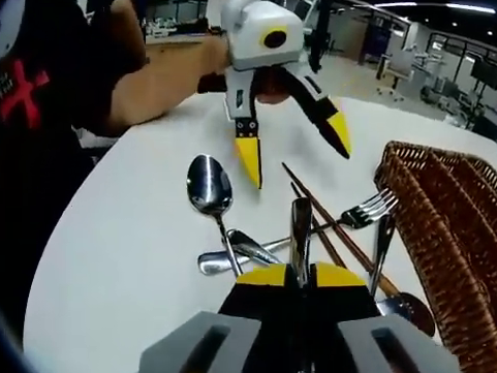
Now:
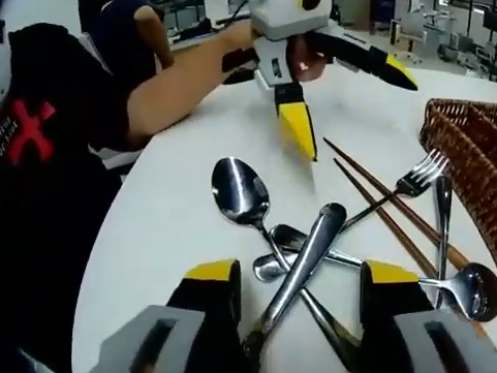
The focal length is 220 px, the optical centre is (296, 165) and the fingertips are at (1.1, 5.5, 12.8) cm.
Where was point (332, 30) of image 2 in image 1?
[299, 68]
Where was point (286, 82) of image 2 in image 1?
[245, 115]
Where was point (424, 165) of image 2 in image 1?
[371, 203]
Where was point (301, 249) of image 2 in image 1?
[250, 254]
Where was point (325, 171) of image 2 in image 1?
[277, 193]
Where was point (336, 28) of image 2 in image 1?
[304, 67]
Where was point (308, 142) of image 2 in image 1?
[255, 173]
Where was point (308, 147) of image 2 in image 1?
[255, 177]
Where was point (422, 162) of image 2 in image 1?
[370, 200]
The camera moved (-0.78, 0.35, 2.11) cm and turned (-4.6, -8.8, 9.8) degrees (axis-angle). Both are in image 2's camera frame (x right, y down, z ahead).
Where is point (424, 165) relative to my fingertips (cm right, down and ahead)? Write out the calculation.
In image 1: (371, 203)
Lens distortion: too large to triangulate
Depth ≈ 20.1 cm
Right of the camera ≈ 13.2 cm
Down from the camera ≈ 0.1 cm
From the fingertips = (right, down, depth) - fingertips = (13.2, 0.1, 20.1) - (1.1, 5.5, 12.8) = (12.1, -5.4, 7.3) cm
Between the fingers? no
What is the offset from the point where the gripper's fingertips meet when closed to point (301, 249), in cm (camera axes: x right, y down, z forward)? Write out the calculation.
In image 1: (250, 254)
Lens distortion: too large to triangulate
Depth ≈ 13.9 cm
Right of the camera ≈ 0.3 cm
Down from the camera ≈ 5.6 cm
From the fingertips = (right, down, depth) - fingertips = (0.3, 5.6, 13.9) - (1.1, 5.5, 12.8) = (-0.8, 0.1, 1.1) cm
Between the fingers? maybe
